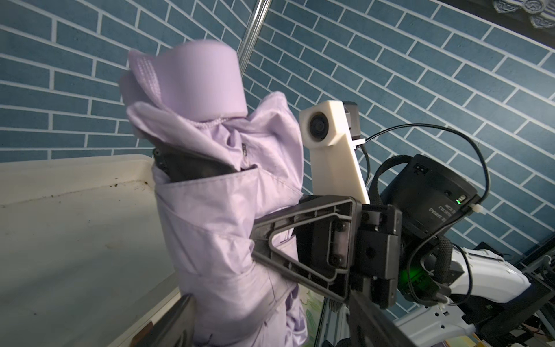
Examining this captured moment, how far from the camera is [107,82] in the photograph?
0.441 meters

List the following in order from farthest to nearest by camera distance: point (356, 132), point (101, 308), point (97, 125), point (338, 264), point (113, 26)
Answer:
1. point (97, 125)
2. point (113, 26)
3. point (101, 308)
4. point (356, 132)
5. point (338, 264)

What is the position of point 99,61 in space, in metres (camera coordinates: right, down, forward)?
(-0.361, -0.246, 0.411)

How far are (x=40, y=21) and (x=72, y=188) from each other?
0.301 meters

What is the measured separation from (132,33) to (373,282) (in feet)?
1.989

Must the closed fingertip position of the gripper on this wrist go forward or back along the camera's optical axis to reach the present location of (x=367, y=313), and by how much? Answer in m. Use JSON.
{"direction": "back", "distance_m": 0.019}

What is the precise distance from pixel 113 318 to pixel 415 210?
0.286 meters

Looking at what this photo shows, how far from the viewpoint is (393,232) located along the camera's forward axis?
129 mm

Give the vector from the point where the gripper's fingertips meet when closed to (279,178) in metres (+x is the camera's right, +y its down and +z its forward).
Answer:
(0.005, -0.054, 0.018)

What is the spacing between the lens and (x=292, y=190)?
12.3 cm

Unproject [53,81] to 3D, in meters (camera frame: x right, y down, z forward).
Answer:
(-0.416, -0.188, 0.373)

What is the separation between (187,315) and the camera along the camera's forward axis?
3.28 inches

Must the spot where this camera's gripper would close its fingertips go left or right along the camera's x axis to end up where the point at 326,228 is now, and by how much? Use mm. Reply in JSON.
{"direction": "right", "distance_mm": 37}

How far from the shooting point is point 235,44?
676mm

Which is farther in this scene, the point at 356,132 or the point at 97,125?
the point at 97,125

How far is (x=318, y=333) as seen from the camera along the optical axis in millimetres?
545

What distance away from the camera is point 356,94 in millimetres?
609

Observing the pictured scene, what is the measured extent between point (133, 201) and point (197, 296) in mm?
250

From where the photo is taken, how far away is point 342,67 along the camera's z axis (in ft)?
1.996

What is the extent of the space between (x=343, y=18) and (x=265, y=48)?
0.260 m

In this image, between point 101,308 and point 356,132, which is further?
point 101,308

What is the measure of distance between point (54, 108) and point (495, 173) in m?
1.044

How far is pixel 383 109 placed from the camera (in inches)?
23.14

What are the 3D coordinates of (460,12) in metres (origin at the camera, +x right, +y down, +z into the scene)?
(0.474, -0.409, 0.490)

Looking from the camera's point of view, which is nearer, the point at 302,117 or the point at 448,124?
the point at 302,117

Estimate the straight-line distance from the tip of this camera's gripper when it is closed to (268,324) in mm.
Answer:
25

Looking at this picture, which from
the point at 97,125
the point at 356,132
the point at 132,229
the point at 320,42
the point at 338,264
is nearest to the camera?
the point at 338,264
